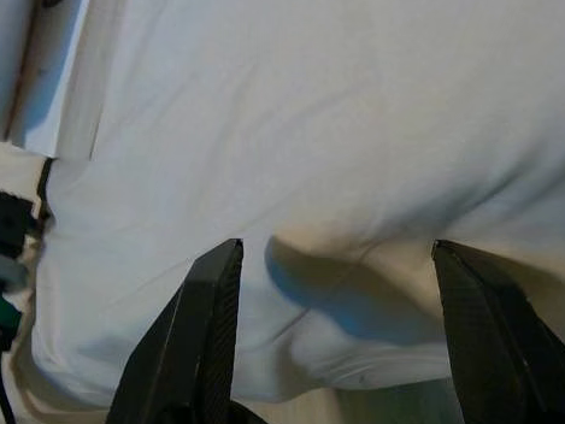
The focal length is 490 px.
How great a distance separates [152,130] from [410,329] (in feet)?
0.34

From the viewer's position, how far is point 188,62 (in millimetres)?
147

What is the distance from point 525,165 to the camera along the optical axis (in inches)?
3.51

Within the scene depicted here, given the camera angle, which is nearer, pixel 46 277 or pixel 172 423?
pixel 172 423

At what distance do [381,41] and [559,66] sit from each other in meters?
0.04

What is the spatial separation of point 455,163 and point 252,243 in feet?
0.19

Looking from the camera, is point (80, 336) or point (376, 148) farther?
point (80, 336)

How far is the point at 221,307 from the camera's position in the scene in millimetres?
87

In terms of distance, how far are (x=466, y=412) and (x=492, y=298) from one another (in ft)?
0.08

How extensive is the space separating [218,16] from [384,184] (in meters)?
0.07

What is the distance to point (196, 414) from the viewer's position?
0.234ft

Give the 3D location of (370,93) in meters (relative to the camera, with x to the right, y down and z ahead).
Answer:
(0.019, -0.025, 0.102)

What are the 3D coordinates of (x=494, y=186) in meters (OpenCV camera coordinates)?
(0.041, -0.005, 0.094)

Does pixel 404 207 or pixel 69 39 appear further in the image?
pixel 69 39

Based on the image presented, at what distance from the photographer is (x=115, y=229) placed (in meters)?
0.20

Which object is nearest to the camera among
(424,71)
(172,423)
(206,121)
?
(172,423)

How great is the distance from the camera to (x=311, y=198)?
0.12 meters

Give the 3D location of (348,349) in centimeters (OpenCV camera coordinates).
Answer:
(2.0, 4.1, 14.7)

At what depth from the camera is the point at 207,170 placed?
0.14m

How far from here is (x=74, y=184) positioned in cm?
21.8

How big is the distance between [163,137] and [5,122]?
117 millimetres

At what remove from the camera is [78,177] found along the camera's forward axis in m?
0.22

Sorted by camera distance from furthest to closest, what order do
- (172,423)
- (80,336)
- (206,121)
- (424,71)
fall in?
(80,336) → (206,121) → (424,71) → (172,423)
